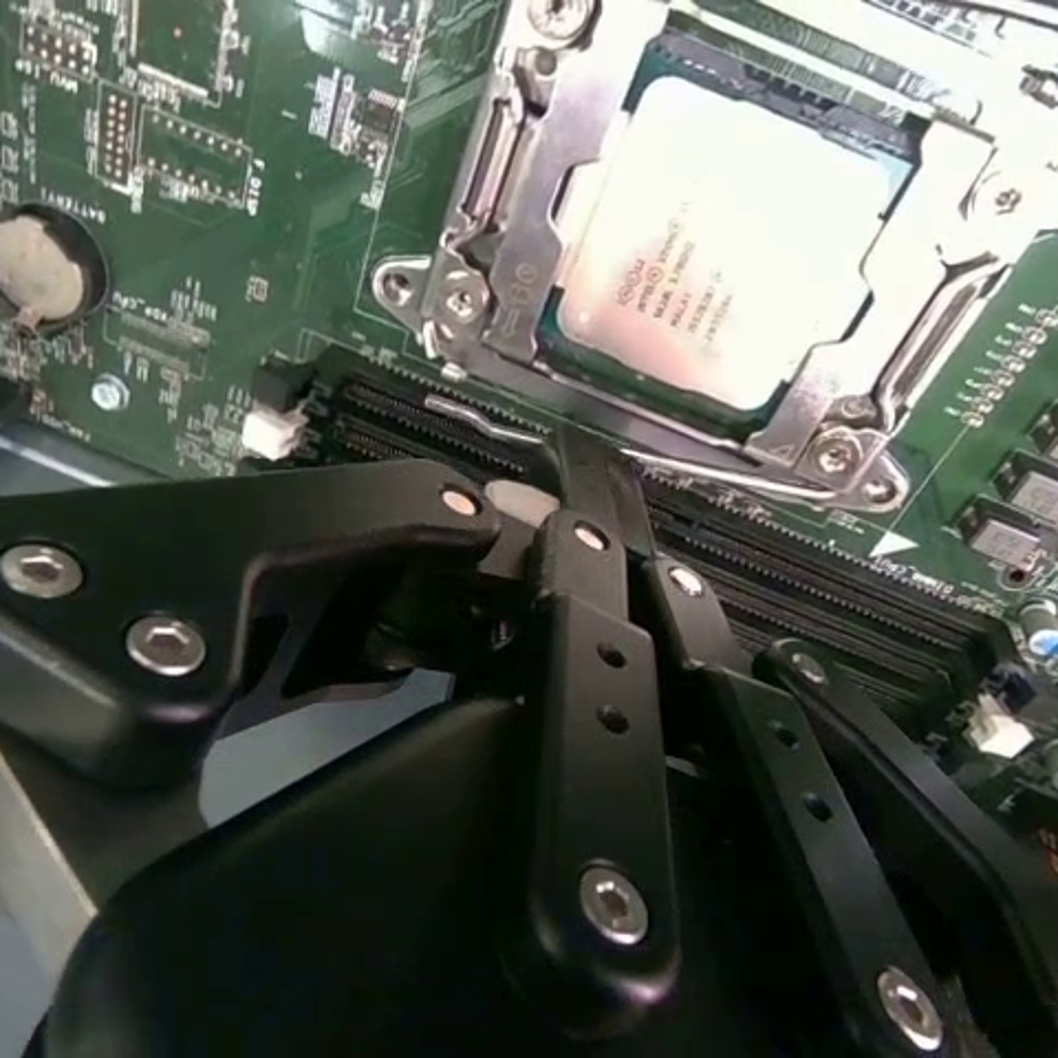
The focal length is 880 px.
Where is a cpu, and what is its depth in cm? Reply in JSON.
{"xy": [721, 232], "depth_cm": 13.3}
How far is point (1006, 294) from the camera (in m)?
0.137
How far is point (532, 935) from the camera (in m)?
0.061
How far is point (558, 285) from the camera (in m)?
0.144
